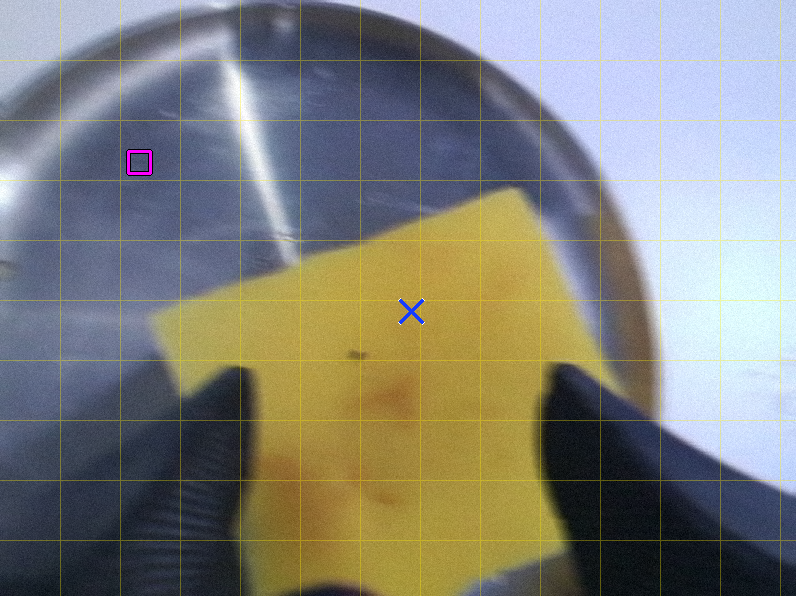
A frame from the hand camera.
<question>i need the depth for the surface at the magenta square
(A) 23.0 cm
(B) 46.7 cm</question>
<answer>A</answer>
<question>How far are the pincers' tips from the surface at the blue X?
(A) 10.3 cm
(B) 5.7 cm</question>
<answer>B</answer>
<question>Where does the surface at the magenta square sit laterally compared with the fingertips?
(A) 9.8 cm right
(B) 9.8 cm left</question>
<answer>B</answer>
